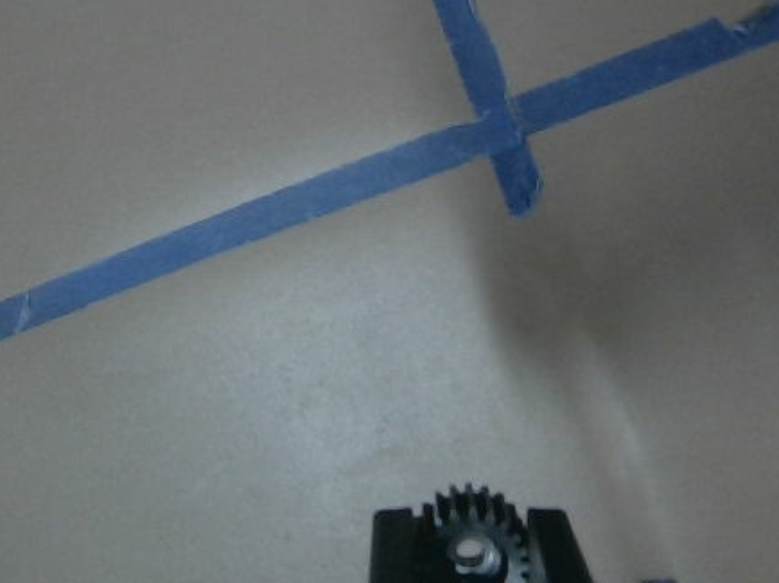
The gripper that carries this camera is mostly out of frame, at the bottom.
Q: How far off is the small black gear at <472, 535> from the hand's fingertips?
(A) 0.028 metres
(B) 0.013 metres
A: B
